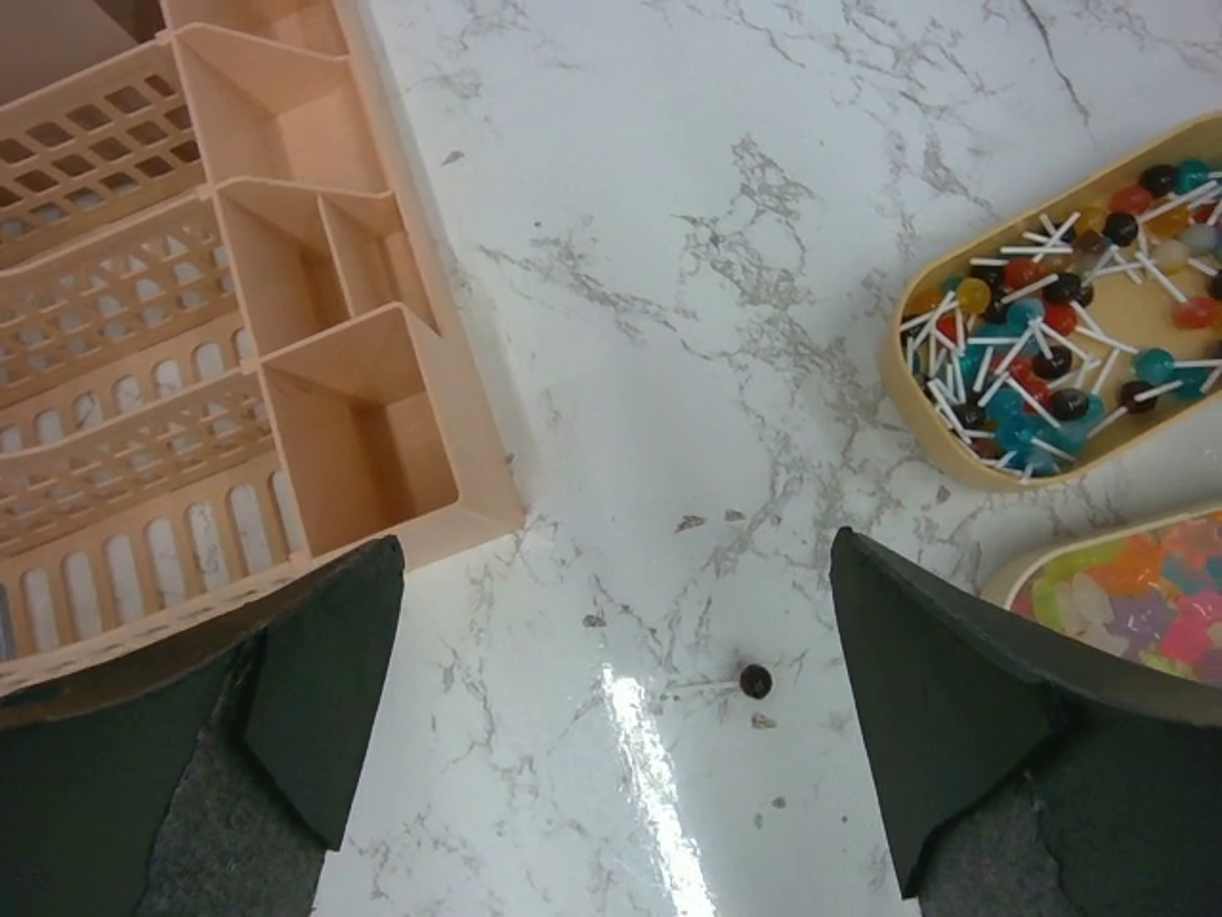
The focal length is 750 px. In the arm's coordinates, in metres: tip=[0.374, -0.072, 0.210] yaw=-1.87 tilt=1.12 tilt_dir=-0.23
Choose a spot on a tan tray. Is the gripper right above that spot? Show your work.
Tan tray: pixel (1131, 314)
Where the gripper would land: (683, 602)
Error right in the image ≈ 0.201 m
Error up in the image ≈ 0.121 m
Image right, in the arm's axes = (cos(yaw), sin(yaw)) = (cos(-1.87), sin(-1.87)) = (-0.295, -0.956)
Image up, in the arm's axes = (-sin(yaw), cos(yaw)) = (0.956, -0.295)
Move = error right × image right + error up × image up = 0.201 × (-0.295, -0.956) + 0.121 × (0.956, -0.295) = (0.056, -0.228) m
Target = tip + move = (0.374, -0.072) + (0.056, -0.228) = (0.430, -0.300) m
Length of the move = √(0.056² + (-0.228)²) = 0.235 m
Lined up (within 0.02 m)? 0.235 ≥ 0.02, so no
